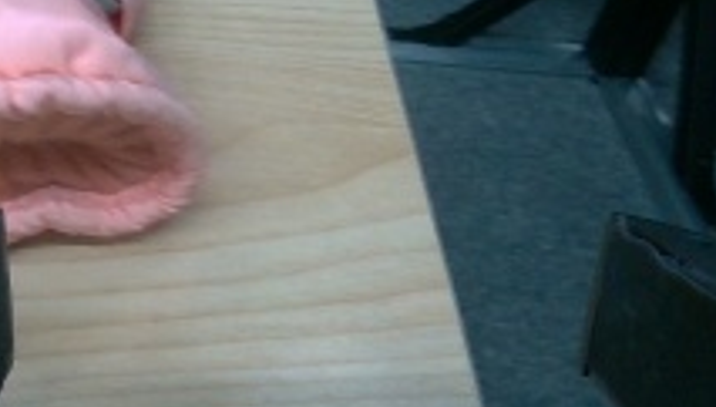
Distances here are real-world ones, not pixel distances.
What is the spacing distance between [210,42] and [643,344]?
145 millimetres

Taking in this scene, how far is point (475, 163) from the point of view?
3.715ft

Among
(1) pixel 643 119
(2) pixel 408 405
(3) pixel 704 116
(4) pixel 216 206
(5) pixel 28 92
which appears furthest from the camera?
(1) pixel 643 119

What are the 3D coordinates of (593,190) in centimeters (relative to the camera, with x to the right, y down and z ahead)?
(33.3, -1.9, 114.0)

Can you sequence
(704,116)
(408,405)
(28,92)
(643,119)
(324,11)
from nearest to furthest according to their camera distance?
(28,92) → (408,405) → (324,11) → (704,116) → (643,119)

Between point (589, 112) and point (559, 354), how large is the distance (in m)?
0.50

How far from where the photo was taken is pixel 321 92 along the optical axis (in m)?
0.19

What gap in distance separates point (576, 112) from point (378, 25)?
1108mm

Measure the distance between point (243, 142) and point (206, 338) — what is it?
56mm

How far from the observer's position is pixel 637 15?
1.26m

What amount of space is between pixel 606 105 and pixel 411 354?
123.3cm

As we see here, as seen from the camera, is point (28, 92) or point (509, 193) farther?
point (509, 193)

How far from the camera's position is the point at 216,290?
0.14 m

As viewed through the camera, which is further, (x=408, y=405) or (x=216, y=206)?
(x=216, y=206)

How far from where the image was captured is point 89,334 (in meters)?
0.13

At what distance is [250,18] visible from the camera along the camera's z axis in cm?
21.0

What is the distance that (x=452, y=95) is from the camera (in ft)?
4.05

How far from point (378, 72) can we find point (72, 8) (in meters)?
0.10

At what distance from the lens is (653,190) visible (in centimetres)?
116.3

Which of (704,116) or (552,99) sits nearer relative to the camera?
(704,116)

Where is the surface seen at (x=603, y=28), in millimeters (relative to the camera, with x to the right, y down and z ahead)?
(397, -290, 1311)

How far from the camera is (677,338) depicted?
0.09 m

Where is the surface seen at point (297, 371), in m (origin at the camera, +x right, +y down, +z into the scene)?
(-0.011, 0.031, 0.134)
